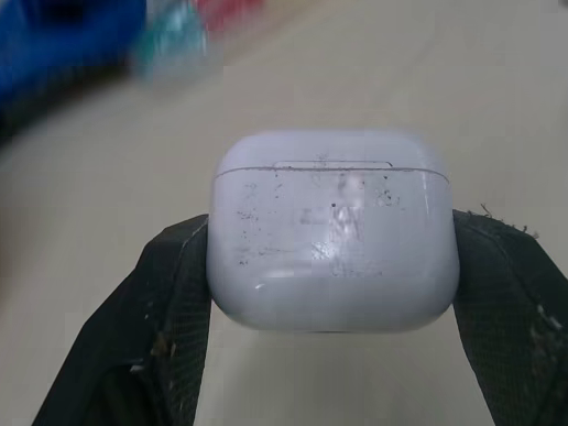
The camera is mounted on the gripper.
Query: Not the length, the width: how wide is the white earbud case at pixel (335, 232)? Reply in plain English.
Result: Roughly 4.9 centimeters.
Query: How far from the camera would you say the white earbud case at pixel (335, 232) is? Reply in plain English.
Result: Roughly 8.2 centimeters.
